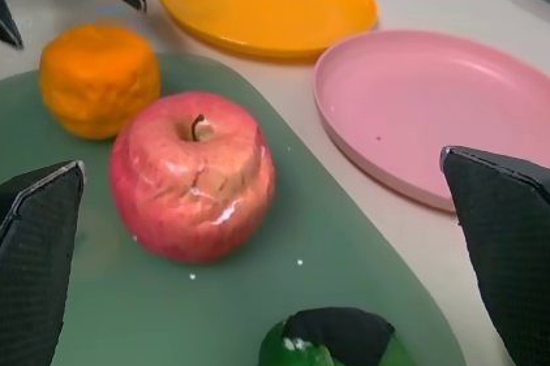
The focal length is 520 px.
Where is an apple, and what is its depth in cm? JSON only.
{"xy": [192, 171], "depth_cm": 21.5}
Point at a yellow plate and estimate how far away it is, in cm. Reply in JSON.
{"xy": [265, 1], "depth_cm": 47.7}
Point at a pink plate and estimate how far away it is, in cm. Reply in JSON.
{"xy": [400, 95], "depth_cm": 38.2}
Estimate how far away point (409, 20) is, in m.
0.486
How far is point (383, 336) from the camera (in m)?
0.183
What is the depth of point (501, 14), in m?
0.520
